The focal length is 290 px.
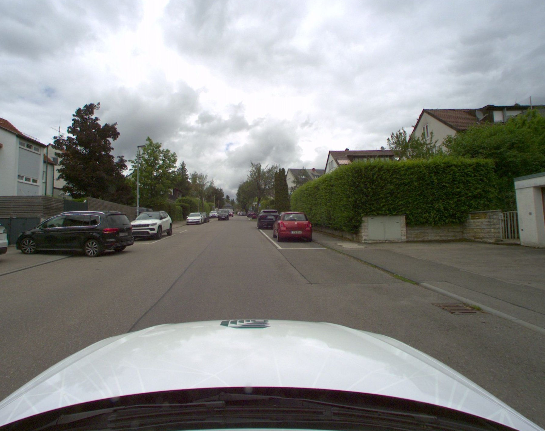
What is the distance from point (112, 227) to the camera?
10.1 m

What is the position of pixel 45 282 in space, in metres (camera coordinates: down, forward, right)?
(1.52, 6.18, -5.18)

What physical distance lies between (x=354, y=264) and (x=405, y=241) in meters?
6.61

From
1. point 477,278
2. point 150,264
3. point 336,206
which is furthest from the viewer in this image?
point 336,206

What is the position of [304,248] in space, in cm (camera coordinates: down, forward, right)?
(129, 1197, 120)

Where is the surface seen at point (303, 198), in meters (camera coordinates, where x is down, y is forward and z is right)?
(-1.28, 22.12, 2.11)

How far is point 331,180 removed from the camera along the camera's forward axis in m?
15.8

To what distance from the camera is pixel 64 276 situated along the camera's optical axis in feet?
22.9

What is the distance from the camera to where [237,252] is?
1076 centimetres

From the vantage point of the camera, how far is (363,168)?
45.6 ft

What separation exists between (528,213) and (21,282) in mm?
16244

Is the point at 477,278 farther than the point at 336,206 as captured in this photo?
No

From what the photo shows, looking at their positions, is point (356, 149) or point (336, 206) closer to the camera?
point (336, 206)

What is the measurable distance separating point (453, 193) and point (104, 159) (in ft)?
100

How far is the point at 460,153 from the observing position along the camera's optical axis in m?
16.4

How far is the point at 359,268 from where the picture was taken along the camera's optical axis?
26.3 feet

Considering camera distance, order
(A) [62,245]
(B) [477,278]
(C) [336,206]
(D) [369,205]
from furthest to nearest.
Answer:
(C) [336,206], (D) [369,205], (A) [62,245], (B) [477,278]

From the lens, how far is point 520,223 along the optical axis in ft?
40.1

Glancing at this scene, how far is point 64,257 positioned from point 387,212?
44.3ft

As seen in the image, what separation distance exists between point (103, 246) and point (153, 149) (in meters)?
28.9

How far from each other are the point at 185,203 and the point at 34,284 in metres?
43.0

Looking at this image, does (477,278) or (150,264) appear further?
(150,264)

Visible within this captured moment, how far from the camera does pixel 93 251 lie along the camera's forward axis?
9611 millimetres
